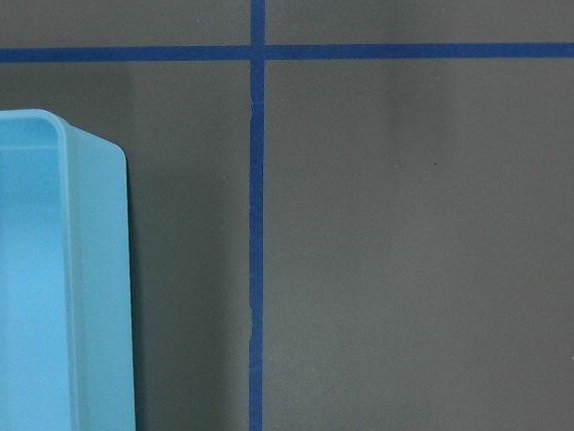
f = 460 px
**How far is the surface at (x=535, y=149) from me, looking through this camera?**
33.0 centimetres.

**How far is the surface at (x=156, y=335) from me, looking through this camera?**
34.6 centimetres.

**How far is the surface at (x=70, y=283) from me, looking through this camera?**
23.7 centimetres.

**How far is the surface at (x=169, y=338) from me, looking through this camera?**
34.6 centimetres.

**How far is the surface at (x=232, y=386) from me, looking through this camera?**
34.8 centimetres.

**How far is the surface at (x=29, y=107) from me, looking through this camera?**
33.7 centimetres.

